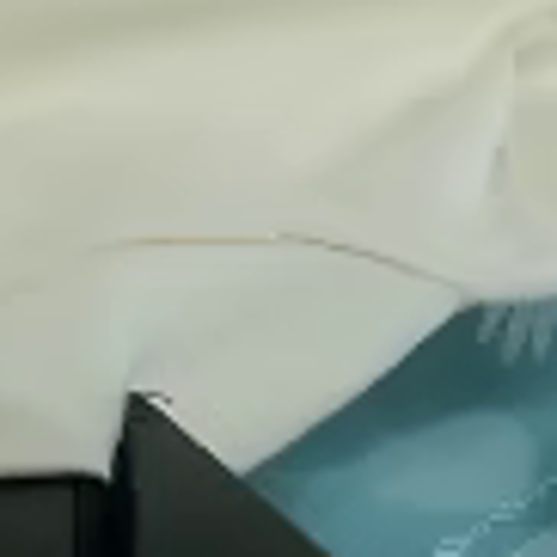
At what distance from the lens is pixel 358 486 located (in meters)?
0.450

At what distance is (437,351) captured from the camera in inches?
18.43

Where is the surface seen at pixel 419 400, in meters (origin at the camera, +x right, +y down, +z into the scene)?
(0.043, 0.038, 0.466)

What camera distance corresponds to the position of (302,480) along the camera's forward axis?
42.6 centimetres

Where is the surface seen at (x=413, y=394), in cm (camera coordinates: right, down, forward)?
(4.1, 3.6, 46.2)

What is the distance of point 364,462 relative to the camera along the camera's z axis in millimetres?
451

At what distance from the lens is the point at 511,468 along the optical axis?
522mm

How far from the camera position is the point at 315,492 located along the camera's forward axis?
0.433 metres

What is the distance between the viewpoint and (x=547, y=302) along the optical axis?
20.32 inches

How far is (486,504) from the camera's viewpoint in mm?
515

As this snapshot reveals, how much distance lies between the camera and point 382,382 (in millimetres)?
449
